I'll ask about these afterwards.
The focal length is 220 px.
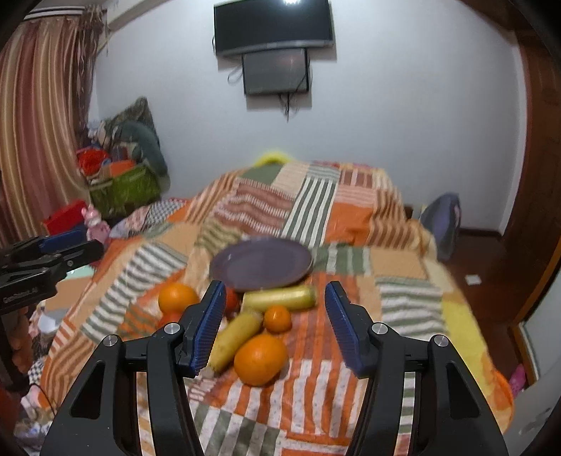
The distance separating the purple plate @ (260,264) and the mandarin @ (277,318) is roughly 6.4 in.
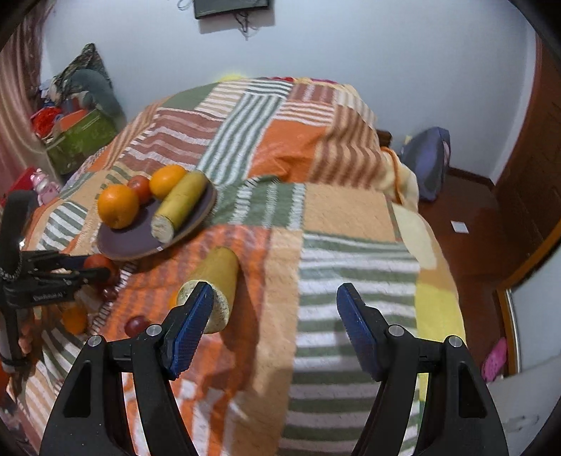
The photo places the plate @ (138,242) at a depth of 9.5 in.
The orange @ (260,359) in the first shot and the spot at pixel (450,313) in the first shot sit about 12.7 in from each other.
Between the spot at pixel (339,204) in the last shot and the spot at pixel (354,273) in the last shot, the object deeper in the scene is the spot at pixel (339,204) in the last shot.
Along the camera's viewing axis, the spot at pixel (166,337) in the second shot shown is 2.5 in out.
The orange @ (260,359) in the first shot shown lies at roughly 7.6 in from the camera.
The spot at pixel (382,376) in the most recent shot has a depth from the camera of 2.1 in.
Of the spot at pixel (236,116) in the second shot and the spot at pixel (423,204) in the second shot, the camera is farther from the spot at pixel (423,204) in the second shot.
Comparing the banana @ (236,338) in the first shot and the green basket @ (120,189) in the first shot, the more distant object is the green basket.
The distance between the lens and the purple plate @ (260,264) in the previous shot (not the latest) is 16.6 in.
